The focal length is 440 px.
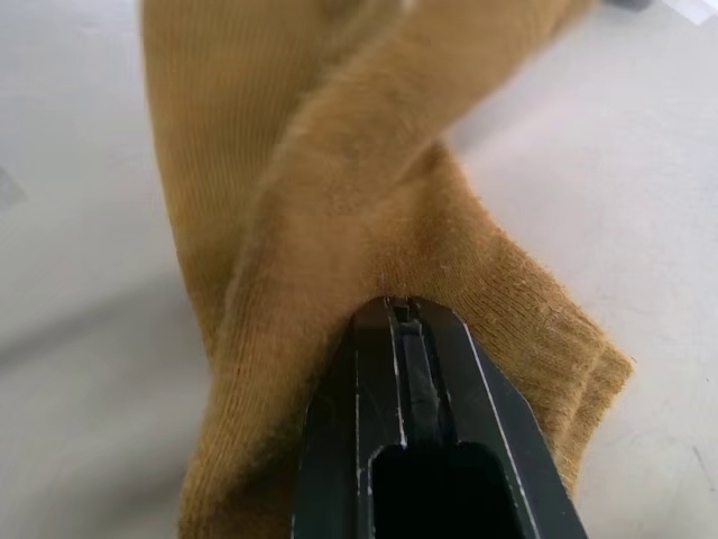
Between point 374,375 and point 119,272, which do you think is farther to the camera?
point 119,272

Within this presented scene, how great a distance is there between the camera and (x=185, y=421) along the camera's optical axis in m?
0.081

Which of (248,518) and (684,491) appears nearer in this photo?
(248,518)

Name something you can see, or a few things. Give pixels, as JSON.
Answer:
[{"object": "fabric", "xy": [282, 168]}]

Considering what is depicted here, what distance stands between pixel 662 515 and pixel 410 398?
0.221 ft

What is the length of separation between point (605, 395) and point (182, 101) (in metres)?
0.112

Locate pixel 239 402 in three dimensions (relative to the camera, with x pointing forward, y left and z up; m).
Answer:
(0.072, 0.018, -0.022)

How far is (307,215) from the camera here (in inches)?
3.37

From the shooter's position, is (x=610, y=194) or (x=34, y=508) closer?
(x=34, y=508)

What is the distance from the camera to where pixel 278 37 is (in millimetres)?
107

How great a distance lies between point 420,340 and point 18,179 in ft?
0.348

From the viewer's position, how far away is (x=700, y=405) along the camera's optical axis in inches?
4.07

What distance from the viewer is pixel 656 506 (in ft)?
0.291

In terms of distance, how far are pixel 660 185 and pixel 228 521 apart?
159 mm

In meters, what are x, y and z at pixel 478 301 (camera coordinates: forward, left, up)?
(0.093, -0.026, -0.007)

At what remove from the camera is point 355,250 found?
90mm

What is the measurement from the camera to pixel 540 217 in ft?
0.407

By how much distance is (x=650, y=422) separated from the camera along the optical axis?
0.097 metres
